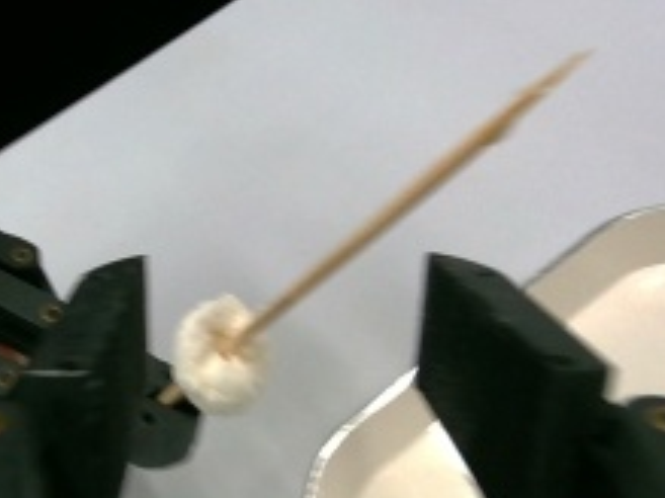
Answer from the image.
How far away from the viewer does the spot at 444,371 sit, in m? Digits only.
0.098
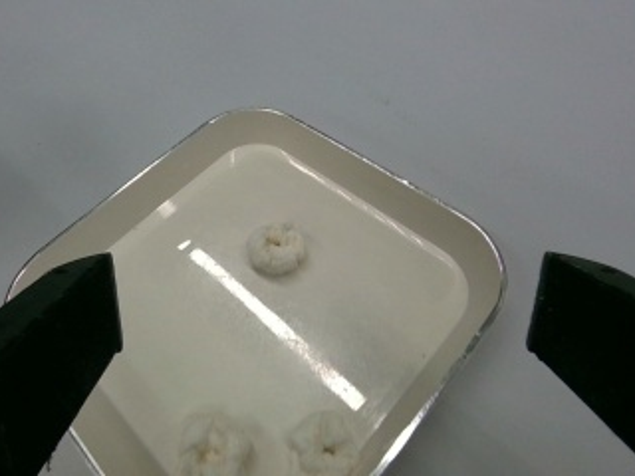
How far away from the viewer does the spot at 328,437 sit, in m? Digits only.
0.134
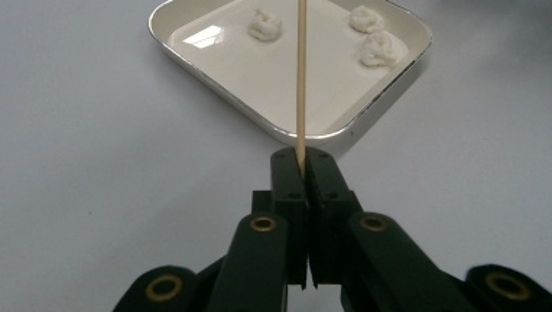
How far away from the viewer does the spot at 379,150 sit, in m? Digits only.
0.180
